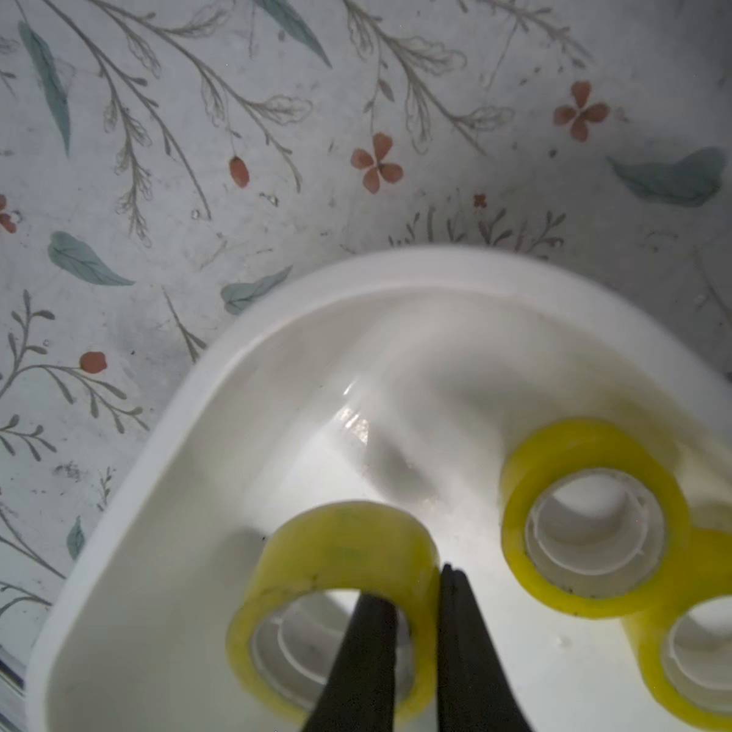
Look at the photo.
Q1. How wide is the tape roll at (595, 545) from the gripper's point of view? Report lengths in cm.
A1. Around 4.8 cm.

